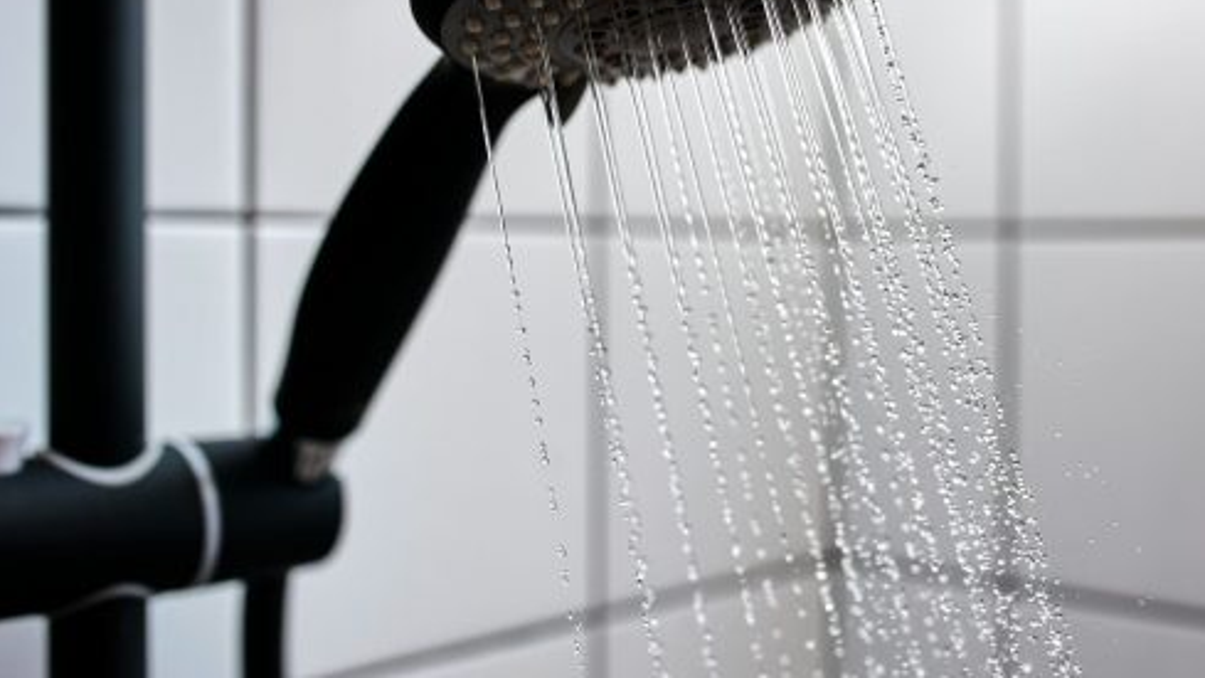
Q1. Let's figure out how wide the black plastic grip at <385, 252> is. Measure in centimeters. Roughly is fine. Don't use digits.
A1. Three centimetres.

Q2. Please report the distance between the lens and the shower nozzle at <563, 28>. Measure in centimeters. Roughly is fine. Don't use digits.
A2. Forty-six centimetres.

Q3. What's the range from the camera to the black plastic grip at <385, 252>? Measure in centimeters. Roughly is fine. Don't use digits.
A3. Fifty-two centimetres.

